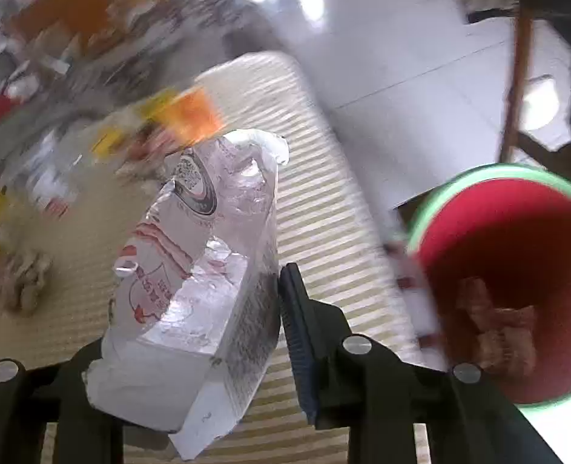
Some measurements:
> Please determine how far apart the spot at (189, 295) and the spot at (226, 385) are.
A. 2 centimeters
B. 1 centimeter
A
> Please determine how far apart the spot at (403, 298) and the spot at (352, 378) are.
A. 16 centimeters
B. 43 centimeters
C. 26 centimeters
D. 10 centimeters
A
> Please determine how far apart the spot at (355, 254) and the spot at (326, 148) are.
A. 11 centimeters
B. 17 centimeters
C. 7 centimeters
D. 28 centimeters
A
